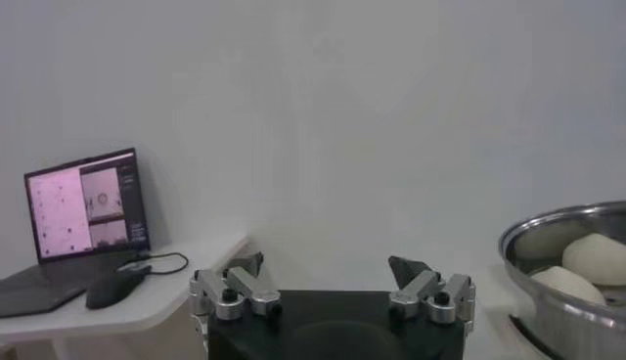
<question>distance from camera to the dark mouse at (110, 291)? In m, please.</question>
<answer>0.516 meters from the camera.</answer>
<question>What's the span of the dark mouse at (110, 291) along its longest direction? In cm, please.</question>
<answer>11.7 centimeters, roughly.</answer>
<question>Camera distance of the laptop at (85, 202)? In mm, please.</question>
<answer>Depth: 820 millimeters.</answer>
